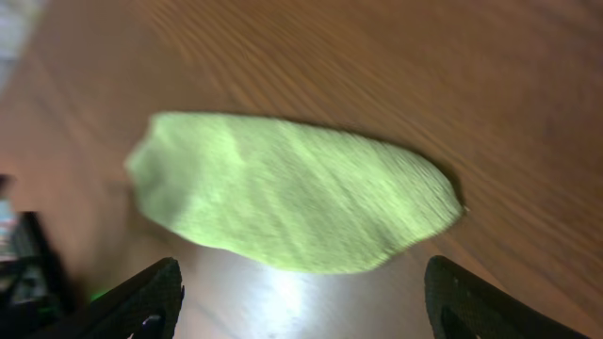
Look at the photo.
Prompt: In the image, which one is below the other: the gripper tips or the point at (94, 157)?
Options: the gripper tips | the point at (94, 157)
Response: the gripper tips

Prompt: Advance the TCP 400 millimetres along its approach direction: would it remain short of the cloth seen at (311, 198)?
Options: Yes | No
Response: No

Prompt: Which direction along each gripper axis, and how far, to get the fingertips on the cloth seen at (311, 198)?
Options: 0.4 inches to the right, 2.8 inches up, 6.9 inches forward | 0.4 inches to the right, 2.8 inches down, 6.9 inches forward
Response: 0.4 inches to the right, 2.8 inches down, 6.9 inches forward

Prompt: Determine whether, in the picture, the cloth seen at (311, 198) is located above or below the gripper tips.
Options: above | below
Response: above

